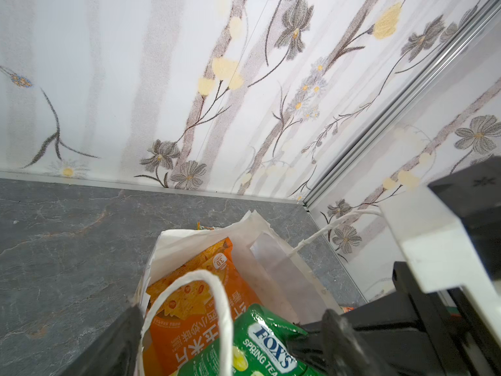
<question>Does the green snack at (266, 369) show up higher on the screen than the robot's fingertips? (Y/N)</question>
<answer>N</answer>
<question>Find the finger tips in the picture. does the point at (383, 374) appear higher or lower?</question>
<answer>lower</answer>
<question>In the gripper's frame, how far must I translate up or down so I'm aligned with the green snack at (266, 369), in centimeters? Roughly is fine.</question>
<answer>down: 8</answer>
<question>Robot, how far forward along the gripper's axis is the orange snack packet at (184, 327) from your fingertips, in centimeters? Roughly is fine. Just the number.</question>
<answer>9</answer>
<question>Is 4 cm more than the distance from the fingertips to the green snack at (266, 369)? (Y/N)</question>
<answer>N</answer>
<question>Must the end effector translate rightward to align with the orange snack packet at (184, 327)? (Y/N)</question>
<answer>N</answer>
